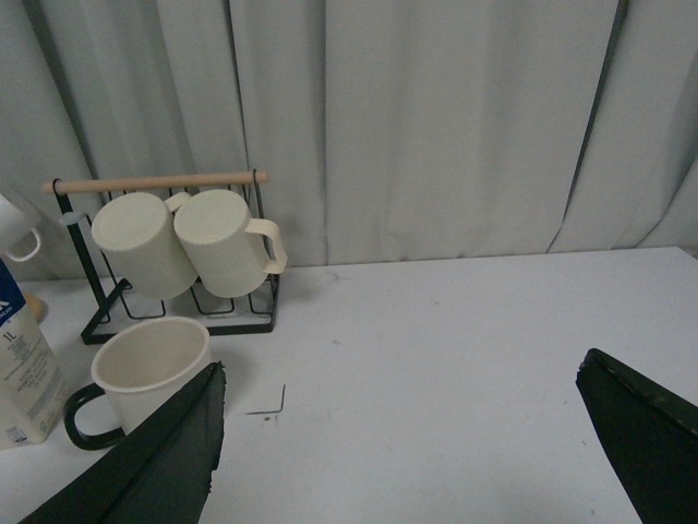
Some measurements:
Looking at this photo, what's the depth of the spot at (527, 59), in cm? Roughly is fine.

Somewhere near 49cm.

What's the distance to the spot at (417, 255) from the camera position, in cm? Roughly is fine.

I'd estimate 65cm.

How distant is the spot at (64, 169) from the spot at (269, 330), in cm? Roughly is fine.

About 33cm.

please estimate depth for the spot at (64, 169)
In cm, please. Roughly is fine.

Around 54cm.

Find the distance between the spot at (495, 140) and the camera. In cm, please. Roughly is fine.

Around 55cm.

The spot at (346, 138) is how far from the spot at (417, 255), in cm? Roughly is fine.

It comes to 22cm.

